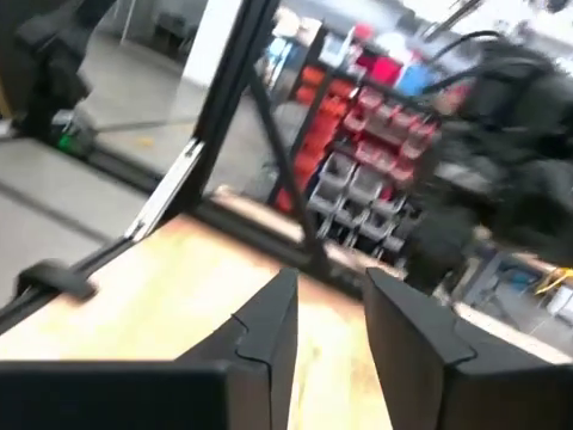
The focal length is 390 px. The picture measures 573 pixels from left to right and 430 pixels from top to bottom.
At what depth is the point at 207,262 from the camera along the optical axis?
0.474 meters

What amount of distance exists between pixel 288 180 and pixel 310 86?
79.86 inches

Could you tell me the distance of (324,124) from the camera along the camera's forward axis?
7.625 ft

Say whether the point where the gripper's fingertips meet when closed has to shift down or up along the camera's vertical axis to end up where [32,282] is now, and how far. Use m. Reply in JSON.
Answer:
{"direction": "down", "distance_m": 0.039}

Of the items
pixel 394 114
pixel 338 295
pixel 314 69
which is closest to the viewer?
pixel 338 295

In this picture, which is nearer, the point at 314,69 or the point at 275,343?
the point at 275,343

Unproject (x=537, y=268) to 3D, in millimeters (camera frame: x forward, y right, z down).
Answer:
(2020, 1343, 283)

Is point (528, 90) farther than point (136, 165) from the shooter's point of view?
No

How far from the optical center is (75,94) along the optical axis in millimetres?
556

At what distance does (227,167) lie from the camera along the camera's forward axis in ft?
10.577

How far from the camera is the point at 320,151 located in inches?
92.24

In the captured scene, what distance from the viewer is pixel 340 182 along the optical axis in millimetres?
2118

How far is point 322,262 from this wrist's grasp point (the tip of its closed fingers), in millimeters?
439

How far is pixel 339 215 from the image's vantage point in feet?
7.000

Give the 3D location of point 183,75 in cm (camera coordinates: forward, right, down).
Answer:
(466.6, -125.3, -168.9)

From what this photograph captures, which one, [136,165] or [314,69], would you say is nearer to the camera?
[136,165]

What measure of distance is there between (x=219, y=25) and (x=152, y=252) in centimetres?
475.0

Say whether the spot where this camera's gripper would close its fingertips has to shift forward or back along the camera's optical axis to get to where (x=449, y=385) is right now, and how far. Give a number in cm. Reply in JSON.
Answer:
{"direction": "back", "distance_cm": 5.2}

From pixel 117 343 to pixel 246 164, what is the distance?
294.4 cm

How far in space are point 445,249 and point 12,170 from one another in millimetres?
2296

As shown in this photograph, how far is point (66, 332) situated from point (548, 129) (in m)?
0.385

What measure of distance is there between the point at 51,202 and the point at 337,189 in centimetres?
148.2

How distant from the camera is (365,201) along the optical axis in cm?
209.1

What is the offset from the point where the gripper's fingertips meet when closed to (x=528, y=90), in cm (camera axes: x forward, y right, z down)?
(16.5, 16.3, -10.9)

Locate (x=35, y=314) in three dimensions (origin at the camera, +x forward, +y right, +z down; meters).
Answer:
(0.300, -0.197, 0.078)

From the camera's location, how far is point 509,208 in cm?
24.0

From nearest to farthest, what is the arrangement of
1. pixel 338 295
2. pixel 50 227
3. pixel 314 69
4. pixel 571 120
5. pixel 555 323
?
pixel 571 120 < pixel 338 295 < pixel 50 227 < pixel 314 69 < pixel 555 323
